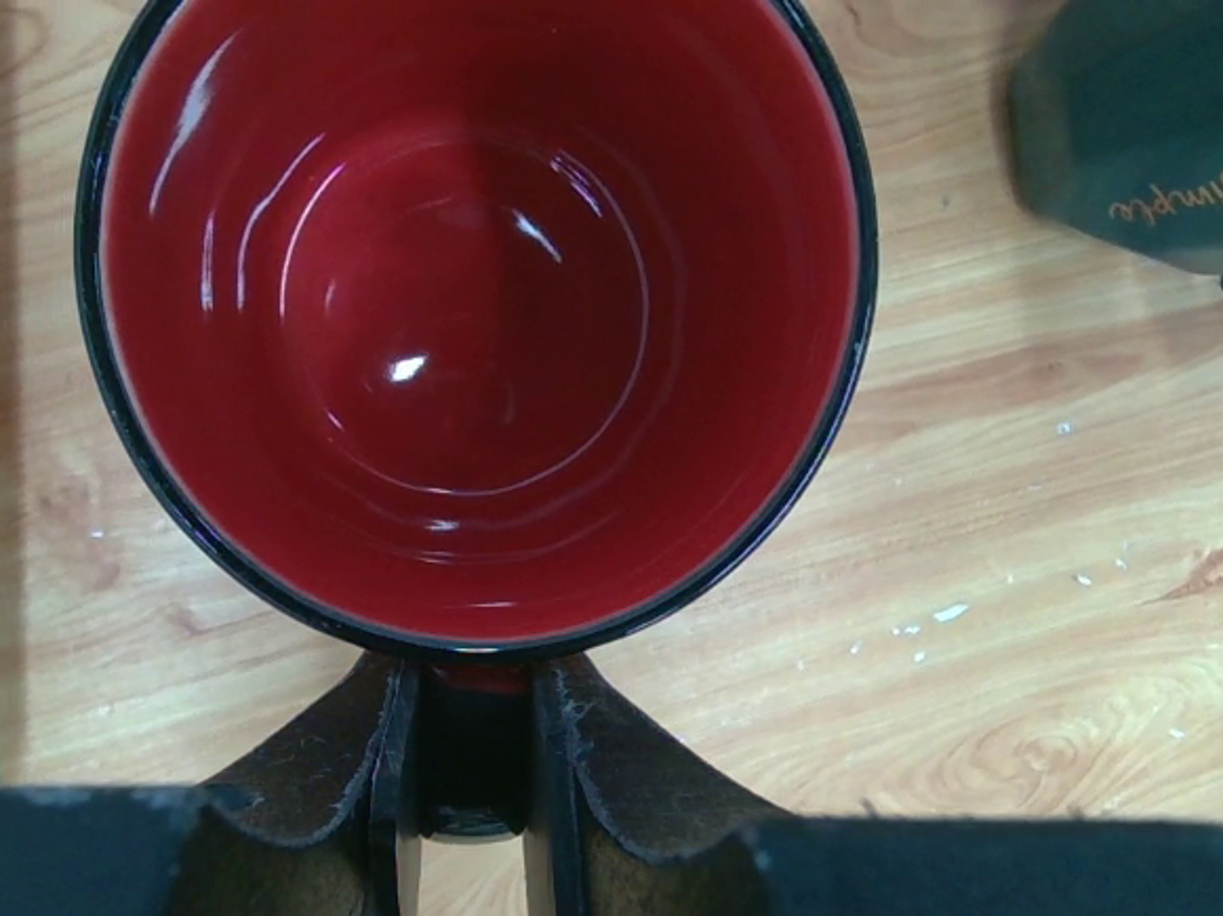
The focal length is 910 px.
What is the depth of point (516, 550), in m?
0.134
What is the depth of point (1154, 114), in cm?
16.4
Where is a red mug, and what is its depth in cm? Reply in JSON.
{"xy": [478, 232], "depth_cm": 14.4}
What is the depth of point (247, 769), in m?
0.082
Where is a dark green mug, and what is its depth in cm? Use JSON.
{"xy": [1186, 100], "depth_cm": 15.7}
